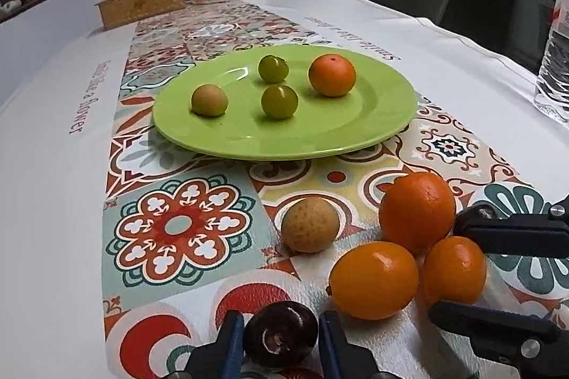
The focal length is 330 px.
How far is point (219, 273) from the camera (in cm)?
15.7
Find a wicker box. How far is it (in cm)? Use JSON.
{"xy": [127, 8], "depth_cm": 67.2}
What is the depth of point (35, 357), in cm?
12.6
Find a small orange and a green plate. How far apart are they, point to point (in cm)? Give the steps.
Small orange: pixel (374, 279), depth ≈ 12.1 cm
Green plate: pixel (379, 105), depth ≈ 23.3 cm
Difference in the image plane ≈ 12.7 cm
Depth difference = 23.3 - 12.1 = 11.2 cm
Total distance = √(difference in the image plane² + depth difference²) = √(12.7² + 11.2²) = 16.9 cm
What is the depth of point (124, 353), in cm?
13.0
